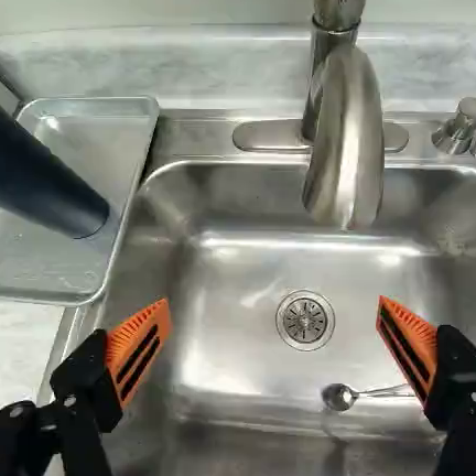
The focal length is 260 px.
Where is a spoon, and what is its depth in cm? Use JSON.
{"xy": [341, 398], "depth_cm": 46.6}
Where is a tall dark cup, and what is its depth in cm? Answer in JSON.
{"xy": [12, 172], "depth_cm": 23.6}
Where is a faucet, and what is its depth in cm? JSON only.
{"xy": [343, 118], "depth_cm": 15.3}
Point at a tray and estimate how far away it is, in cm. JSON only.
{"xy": [2, 256], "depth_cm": 35.3}
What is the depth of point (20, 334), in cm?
32.0
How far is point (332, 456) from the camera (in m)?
0.40
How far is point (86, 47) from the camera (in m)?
0.37
